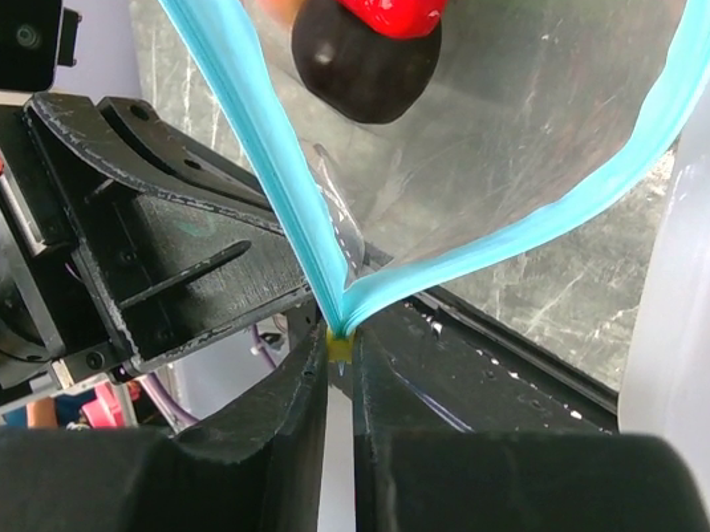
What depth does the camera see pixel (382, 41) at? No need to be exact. 21 centimetres
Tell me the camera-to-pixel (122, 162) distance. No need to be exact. 17 centimetres
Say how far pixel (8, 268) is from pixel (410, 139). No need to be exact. 21 centimetres
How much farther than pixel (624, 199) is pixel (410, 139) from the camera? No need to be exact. 8 centimetres
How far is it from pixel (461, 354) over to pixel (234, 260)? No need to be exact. 19 centimetres
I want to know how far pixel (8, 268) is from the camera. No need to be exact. 19 centimetres
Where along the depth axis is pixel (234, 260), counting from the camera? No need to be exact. 17 centimetres
